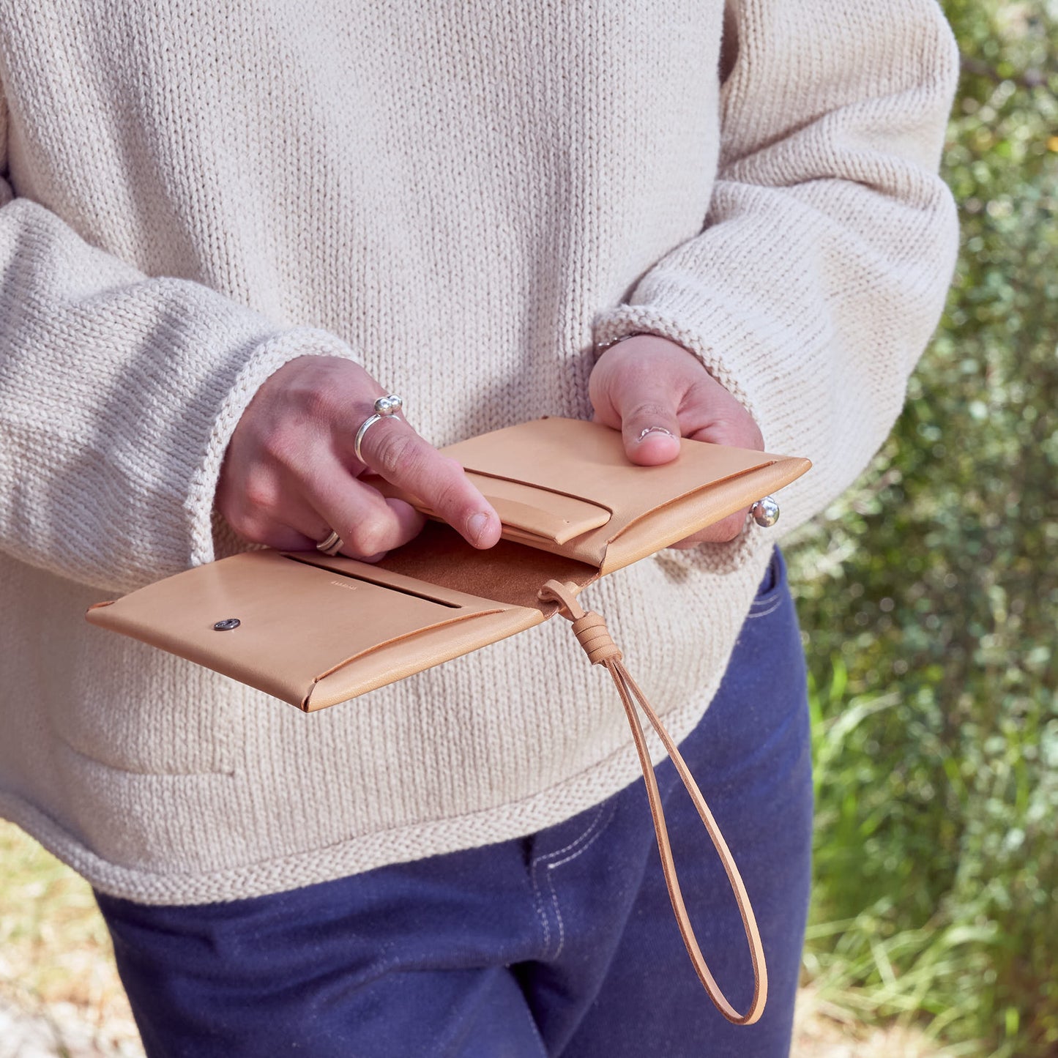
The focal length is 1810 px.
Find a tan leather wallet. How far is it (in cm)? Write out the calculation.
Position in the image: (468, 587)
Endpoints: (92, 619), (806, 466)
Span in pixels = √((806 - 92)² + (619 - 466)²) = 730 px
True span ≈ 21.5 cm
Depth = focal length · true span / span in pixels = 1810 · 21.5 / 730 = 53.3 cm
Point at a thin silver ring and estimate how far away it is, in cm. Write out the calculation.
Position in the image: (371, 419)
Endpoints: (352, 449), (396, 394)
Span in pixels = √((396 - 352)² + (449 - 394)²) = 70 px
True span ≈ 2.1 cm
Depth = focal length · true span / span in pixels = 1810 · 2.1 / 70 = 54.3 cm
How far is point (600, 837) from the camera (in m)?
0.688
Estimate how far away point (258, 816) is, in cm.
63.5
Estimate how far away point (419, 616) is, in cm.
50.7
